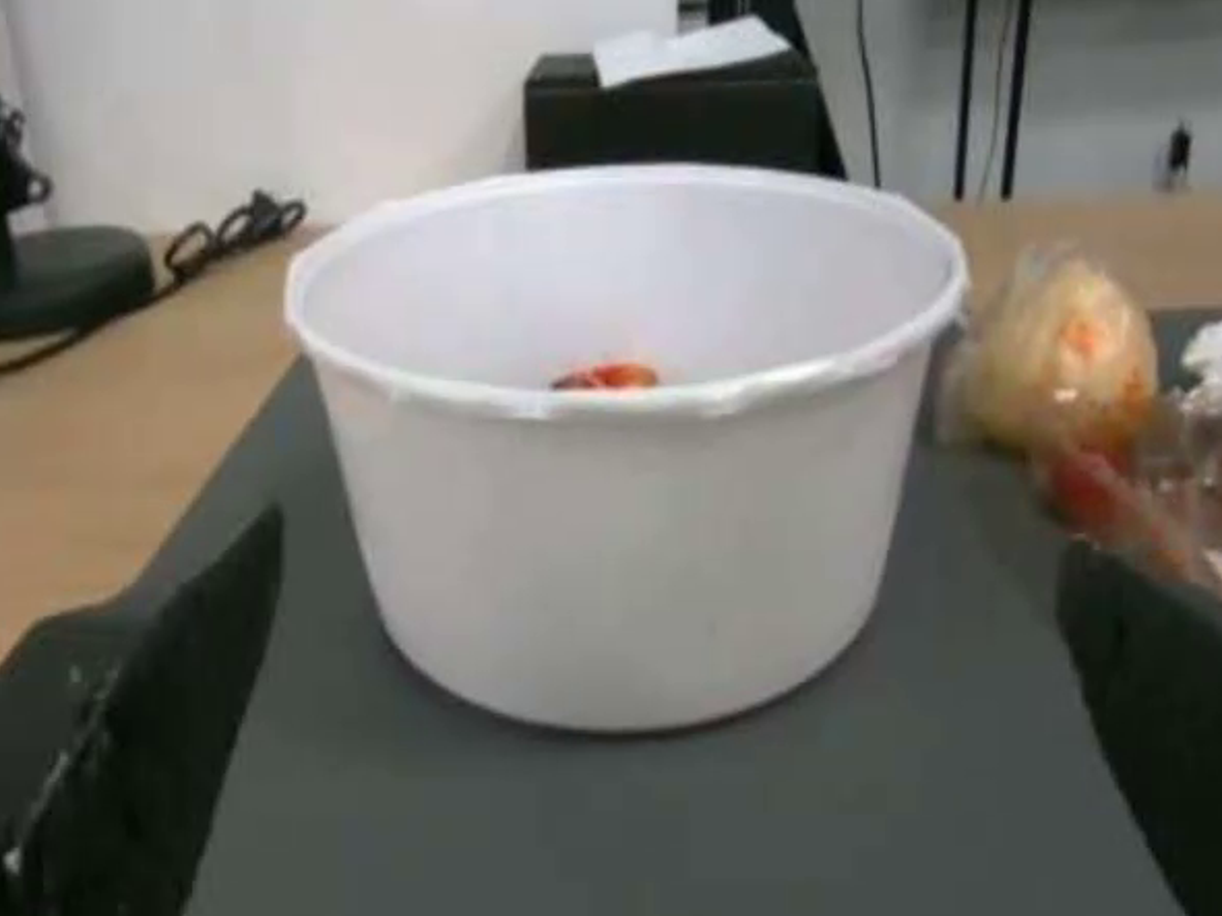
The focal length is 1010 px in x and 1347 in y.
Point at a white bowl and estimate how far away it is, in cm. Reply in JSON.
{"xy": [592, 559], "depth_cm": 27.0}
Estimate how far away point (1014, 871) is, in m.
0.260
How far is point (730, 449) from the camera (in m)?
0.256
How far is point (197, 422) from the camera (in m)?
0.519
